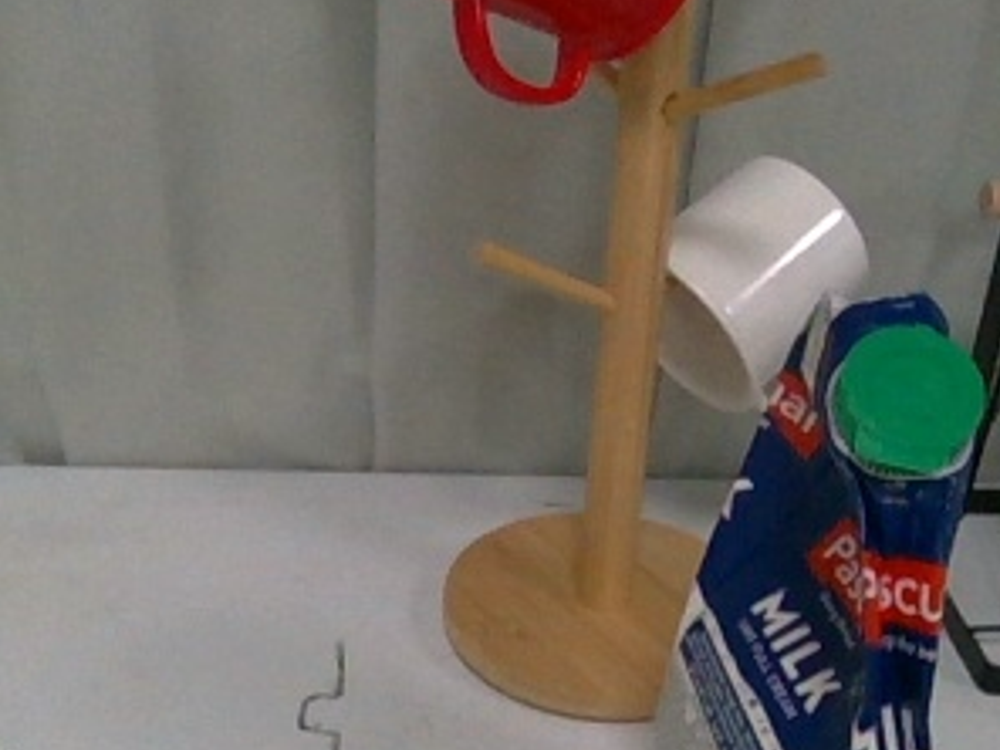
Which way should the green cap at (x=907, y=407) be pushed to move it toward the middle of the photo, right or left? left
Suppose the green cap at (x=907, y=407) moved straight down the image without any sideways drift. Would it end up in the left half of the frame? no
